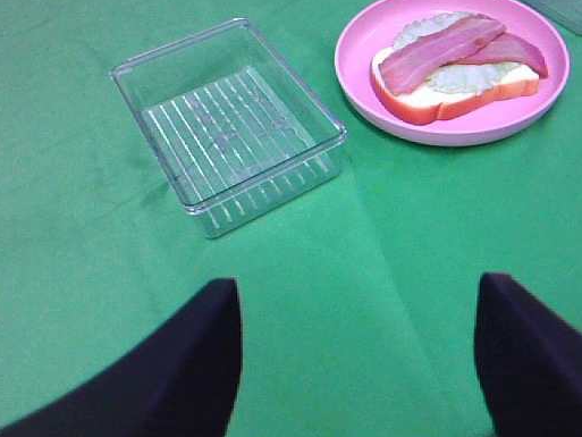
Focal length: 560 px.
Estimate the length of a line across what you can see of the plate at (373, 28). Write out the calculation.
True span ≈ 21.0 cm
Opposite edges: (335, 65), (568, 65)
Apparent span = 568 - 335 = 233 px
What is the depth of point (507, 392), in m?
0.102
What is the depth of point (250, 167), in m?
0.476
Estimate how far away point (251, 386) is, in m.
0.357
